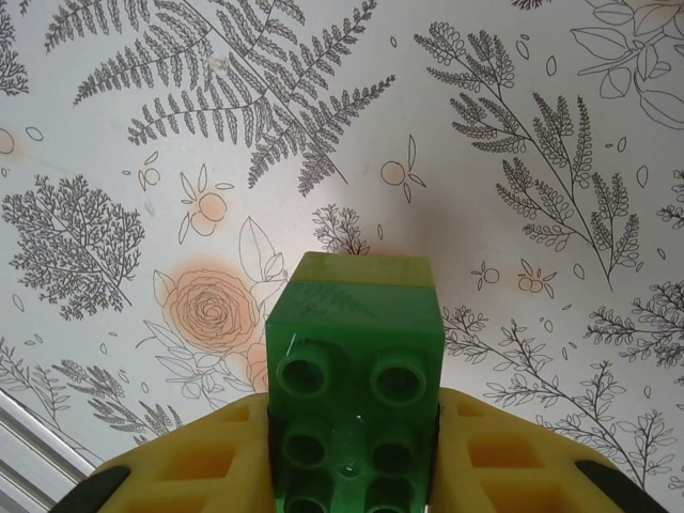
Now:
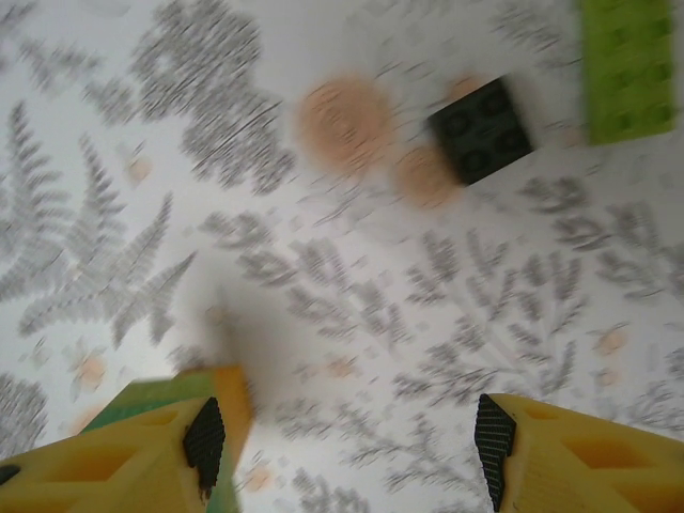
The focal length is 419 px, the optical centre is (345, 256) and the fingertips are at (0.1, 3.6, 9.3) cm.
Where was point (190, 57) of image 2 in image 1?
out of view
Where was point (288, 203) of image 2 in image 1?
[553, 30]
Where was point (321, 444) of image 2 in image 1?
[470, 367]
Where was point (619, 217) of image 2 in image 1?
out of view
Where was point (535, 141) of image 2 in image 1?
out of view
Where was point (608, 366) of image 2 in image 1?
out of view
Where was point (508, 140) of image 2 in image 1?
out of view
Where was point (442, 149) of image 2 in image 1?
out of view
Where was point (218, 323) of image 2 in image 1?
[395, 185]
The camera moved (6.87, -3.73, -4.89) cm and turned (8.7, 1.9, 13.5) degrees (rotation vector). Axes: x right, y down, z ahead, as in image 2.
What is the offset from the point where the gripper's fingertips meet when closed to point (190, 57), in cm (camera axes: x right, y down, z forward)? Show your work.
In image 1: out of view, so can't triangulate
Depth by eye ≈ 17.3 cm
Right of the camera = (x - centre x) · depth / focal length = (190 - 345) · 17.3 / 419 = -6.4 cm
Down from the camera = (y - centre y) · depth / focal length = (57 - 256) · 17.3 / 419 = -8.2 cm
Offset = (right, down, depth) - fingertips = (-6.4, -8.2, 17.3) - (0.1, 3.6, 9.3) = (-6.5, -11.8, 8.0) cm
Would the fingertips close on that exact spot? no
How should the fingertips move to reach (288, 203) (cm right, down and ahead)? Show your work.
In image 1: (553, 30)
Lens distortion: small
Corrected for the turn = (553, 30) rotated by (-8.7, -1.9, -13.5) degrees = (476, 72)
Disparity in x = 476 - 288 = 188 px
Pixels from centre = 476 - 345 = 131 px
Depth = (focal length · move right - pixels from centre · move ahead) / disparity = (419 · 6.87 - 131 · (-4.89)) / 188 = (2878.53 - (-640.59)) / 188 = 3519.12 / 188 = 18.7 cm
Right of the camera = (x - centre x) · depth / focal length = (288 - 345) · 18.7 / 419 = -2.5 cm
Down from the camera = (y - centre y) · depth / focal length = (203 - 256) · 18.7 / 419 = -2.4 cm
Offset = (right, down, depth) - fingertips = (-2.5, -2.4, 18.7) - (0.1, 3.6, 9.3) = (-2.6, -6.0, 9.4) cm
Would the fingertips close on that exact spot? no
